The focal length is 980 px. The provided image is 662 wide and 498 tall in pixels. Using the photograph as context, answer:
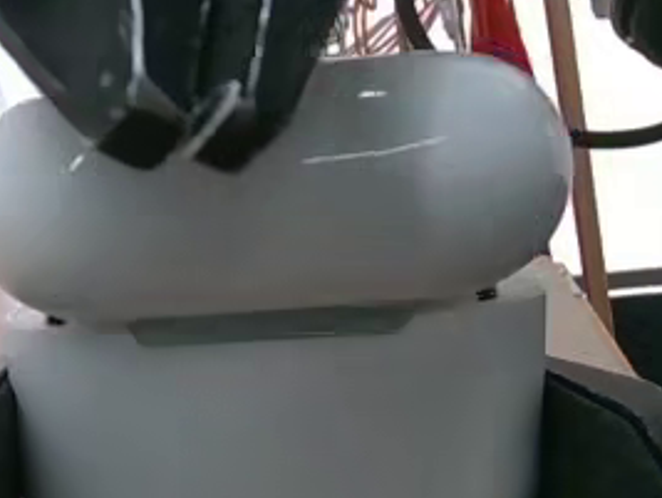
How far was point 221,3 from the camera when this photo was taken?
65 millimetres

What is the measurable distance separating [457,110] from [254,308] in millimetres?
22

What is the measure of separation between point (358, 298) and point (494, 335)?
1.3cm

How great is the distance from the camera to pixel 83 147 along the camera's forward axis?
77 millimetres

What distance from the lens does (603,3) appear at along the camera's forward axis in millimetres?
281

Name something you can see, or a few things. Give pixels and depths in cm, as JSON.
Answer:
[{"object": "case", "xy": [276, 410], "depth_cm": 8.6}]

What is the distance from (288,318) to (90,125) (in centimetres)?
2.8

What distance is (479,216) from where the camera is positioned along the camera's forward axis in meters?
0.079

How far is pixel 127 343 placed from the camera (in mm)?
84

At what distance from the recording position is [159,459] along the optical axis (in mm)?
86

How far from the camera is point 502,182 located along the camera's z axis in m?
0.080

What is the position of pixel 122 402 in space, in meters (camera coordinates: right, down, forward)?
(-0.018, 0.014, 0.085)

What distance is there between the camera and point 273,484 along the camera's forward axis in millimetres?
87

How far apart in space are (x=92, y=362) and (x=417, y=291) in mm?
29

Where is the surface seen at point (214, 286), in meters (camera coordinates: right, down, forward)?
(-0.009, 0.003, 0.079)
